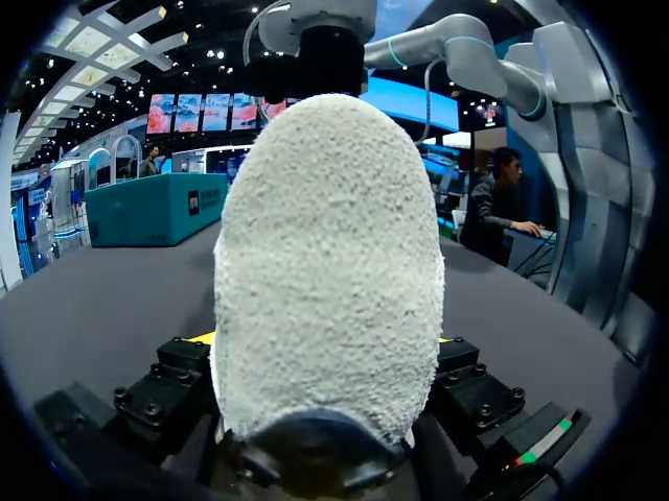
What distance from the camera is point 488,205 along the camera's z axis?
112.7cm

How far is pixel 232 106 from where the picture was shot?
408.5 cm

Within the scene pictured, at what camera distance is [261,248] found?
0.052 meters

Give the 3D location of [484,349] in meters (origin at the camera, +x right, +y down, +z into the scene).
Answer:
(0.129, 0.081, 0.134)

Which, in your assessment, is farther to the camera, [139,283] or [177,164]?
[177,164]

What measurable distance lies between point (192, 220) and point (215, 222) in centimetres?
13.4

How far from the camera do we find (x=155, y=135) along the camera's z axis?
3.604 metres

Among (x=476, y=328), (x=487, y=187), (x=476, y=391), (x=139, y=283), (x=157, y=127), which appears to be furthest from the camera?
(x=157, y=127)

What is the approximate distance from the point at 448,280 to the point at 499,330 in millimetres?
117

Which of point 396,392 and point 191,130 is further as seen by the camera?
point 191,130

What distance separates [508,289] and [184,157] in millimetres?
5846

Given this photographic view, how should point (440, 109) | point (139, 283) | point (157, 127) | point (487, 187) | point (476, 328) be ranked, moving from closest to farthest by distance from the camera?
point (476, 328)
point (139, 283)
point (487, 187)
point (440, 109)
point (157, 127)

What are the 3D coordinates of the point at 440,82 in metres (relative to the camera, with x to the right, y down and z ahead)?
(2.200, -3.249, 2.951)

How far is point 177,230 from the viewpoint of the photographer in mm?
360

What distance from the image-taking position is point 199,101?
3.727 metres

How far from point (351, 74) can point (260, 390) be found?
0.228 meters

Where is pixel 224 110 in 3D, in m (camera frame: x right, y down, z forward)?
(-2.428, -3.299, 4.037)

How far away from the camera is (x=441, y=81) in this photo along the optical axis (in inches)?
114.83

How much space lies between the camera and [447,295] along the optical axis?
0.224m

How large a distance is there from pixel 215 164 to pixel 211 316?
530.6 cm

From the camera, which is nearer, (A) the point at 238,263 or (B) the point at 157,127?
(A) the point at 238,263

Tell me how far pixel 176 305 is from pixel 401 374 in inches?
8.60

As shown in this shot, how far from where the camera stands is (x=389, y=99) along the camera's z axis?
217.4 cm
